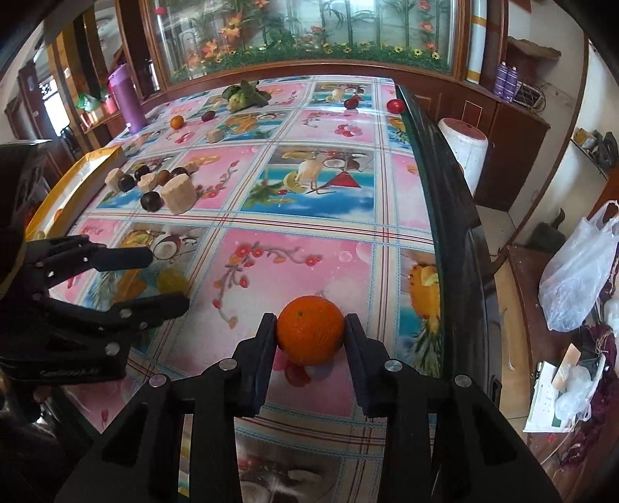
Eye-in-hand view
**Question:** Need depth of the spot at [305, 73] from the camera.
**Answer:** Estimated at 97.2 cm.

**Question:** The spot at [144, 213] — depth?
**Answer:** Around 23.2 cm.

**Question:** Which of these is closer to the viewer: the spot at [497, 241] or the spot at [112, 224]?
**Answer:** The spot at [112, 224] is the nearer one.

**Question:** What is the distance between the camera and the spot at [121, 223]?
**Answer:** 22.7 cm or so.

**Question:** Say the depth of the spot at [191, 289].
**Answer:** The depth is 16.6 cm.

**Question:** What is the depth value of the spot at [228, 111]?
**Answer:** 41.4 cm, roughly.

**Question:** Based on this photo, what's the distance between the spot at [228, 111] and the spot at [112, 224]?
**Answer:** Somewhere around 33.6 cm.

